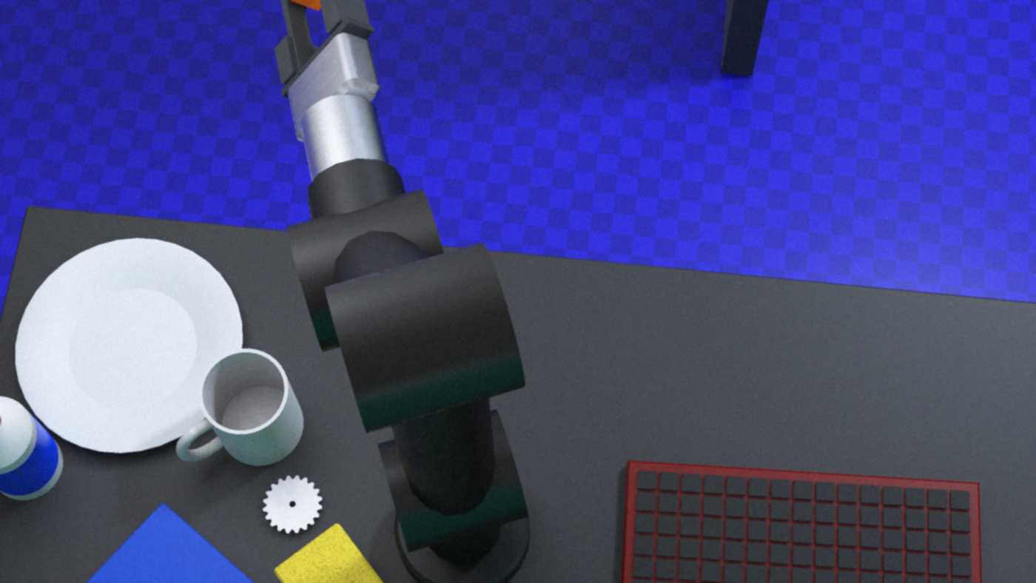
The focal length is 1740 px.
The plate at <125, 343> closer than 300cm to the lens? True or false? True.
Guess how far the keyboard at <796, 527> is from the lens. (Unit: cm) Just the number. 147
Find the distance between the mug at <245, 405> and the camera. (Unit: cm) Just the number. 153
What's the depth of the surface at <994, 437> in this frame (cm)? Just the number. 151
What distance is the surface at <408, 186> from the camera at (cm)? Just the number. 242
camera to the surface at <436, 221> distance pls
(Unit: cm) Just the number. 240
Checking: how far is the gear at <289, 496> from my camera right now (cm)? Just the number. 150
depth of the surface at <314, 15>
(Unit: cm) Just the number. 252
